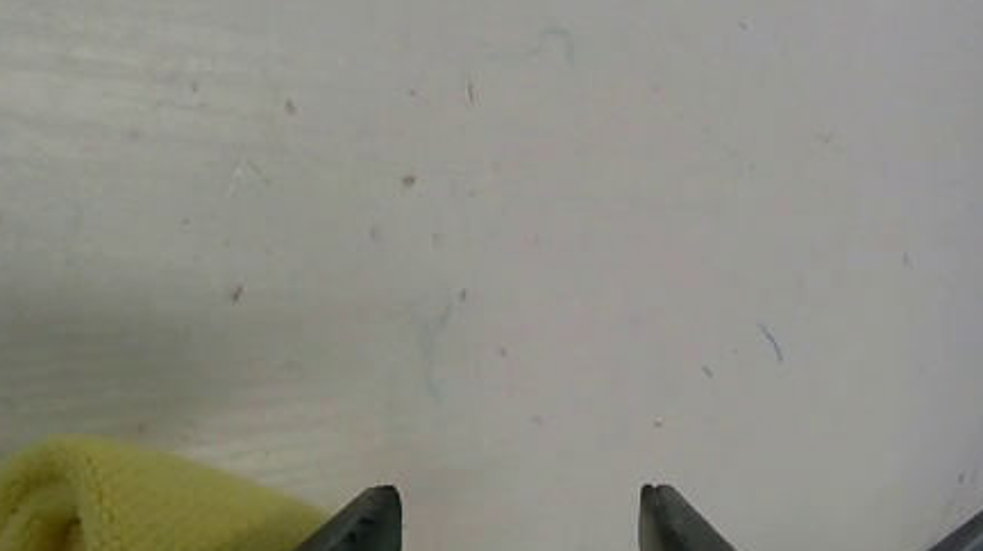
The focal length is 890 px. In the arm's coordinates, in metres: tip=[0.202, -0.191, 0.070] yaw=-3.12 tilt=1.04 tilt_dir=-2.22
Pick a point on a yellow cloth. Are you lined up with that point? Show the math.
Yellow cloth: at (80, 547)
Spot straight below the gripper: (313, 440)
Offset right in the picture ≈ -0.062 m
Offset up in the picture ≈ 0.000 m
Picture right, in the arm's axes = (cos(yaw), sin(yaw)) = (cos(-3.12), sin(-3.12)) = (-1.000, -0.022)
Picture up, in the arm's axes = (-sin(yaw), cos(yaw)) = (0.022, -1.000)
Move = offset right × picture right + offset up × picture up = -0.062 × (-1.000, -0.022) + 0.000 × (0.022, -1.000) = (0.062, 0.001) m
Goal = tip + move = (0.202, -0.191) + (0.062, 0.001) = (0.264, -0.190) m
Distance to move = √(0.062² + 0.001²) = 0.062 m
Lined up (within 0.02 m)? 0.062 ≥ 0.02, so no
